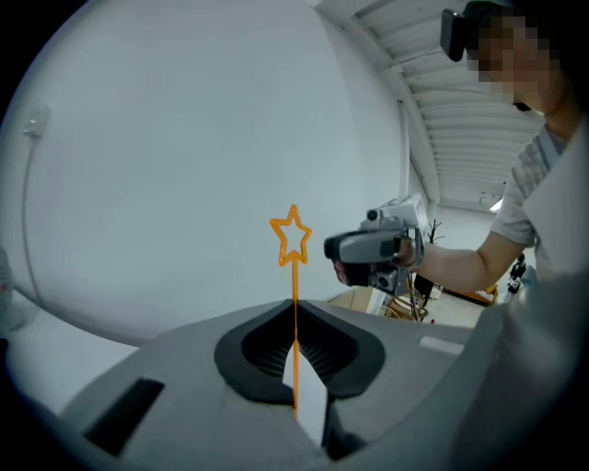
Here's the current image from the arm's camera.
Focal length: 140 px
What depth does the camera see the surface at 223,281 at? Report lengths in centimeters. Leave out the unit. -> 35.4
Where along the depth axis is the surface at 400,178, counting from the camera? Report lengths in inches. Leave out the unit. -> 38.8
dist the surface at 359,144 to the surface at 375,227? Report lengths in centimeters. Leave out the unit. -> 59.3
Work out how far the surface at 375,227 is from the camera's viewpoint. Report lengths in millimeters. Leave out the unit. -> 199
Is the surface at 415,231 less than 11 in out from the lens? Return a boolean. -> true
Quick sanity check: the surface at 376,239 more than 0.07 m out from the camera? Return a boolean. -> true
